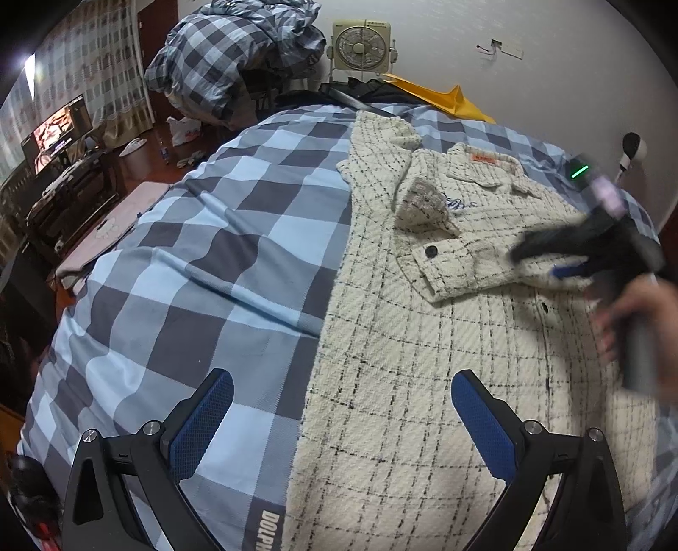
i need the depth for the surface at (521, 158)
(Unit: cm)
About 52.6 centimetres

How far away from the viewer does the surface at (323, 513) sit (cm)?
About 14.7 centimetres

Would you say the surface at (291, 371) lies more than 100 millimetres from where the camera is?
Yes

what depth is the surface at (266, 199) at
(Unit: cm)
About 36.8 centimetres

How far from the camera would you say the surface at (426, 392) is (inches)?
About 8.1 inches

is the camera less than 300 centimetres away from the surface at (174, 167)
Yes

